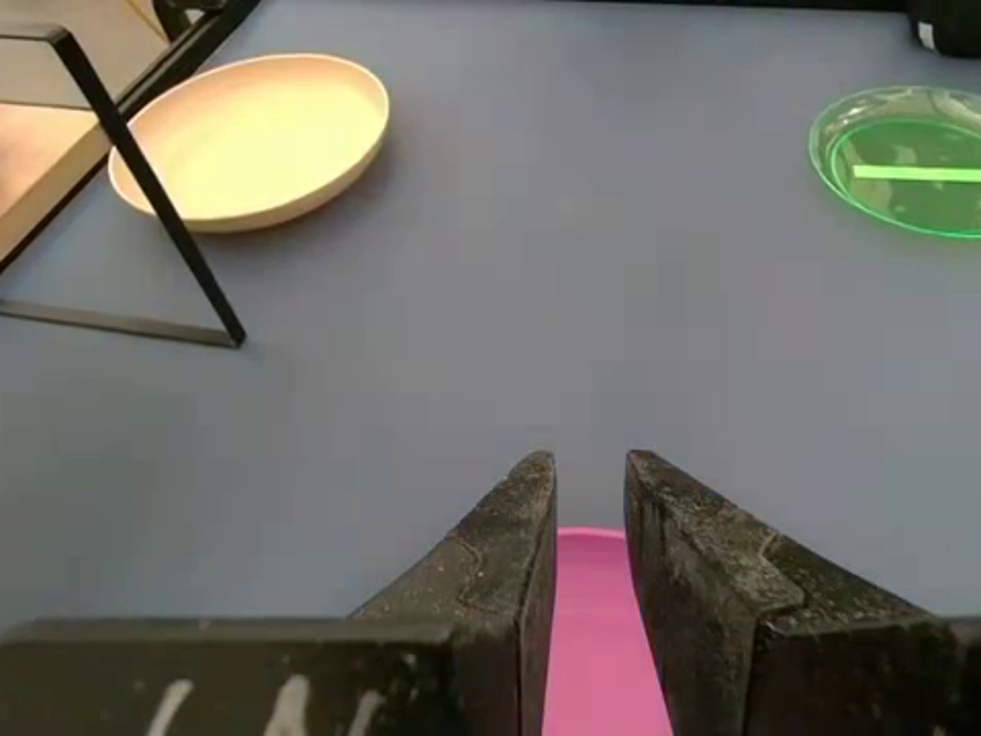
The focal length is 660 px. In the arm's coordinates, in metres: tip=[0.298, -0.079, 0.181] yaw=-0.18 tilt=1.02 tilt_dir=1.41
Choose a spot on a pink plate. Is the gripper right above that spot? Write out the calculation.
Pink plate: at (603, 692)
Going straight down, the gripper lands at: (572, 725)
Offset right in the image: about 0.012 m
Offset up in the image: about 0.010 m
Image right, in the arm's axes = (cos(yaw), sin(yaw)) = (cos(-0.18), sin(-0.18)) = (0.984, -0.179)
Image up, in the arm's axes = (-sin(yaw), cos(yaw)) = (0.179, 0.984)
Move = offset right * image right + offset up * image up = 0.012 * (0.984, -0.179) + 0.010 * (0.179, 0.984) = (0.014, 0.008) m
Goal = tip + move = (0.298, -0.079) + (0.014, 0.008) = (0.312, -0.071) m
Distance to move = sqrt(0.014^2 + 0.008^2) = 0.016 m
Lined up (within 0.02 m)? 0.016 < 0.02, so yes
